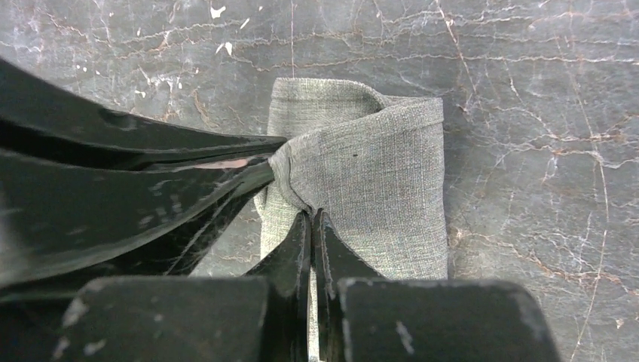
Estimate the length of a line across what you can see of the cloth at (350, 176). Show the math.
Physical size: about 8.0 cm
Edges: (269, 163), (442, 191)
Size in the image = sqrt((442 - 269)^2 + (191 - 163)^2) = 175 px
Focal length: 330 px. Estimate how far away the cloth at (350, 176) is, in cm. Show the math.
Distance = focal length * physical size / size in the image = 330 * 8.0 / 175 = 15.1 cm
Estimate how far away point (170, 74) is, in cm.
21.6
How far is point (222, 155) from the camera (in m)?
0.115
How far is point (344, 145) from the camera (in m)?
0.146
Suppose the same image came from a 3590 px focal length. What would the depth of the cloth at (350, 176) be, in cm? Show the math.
Distance = focal length * physical size / size in the image = 3590 * 8.0 / 175 = 164.1 cm
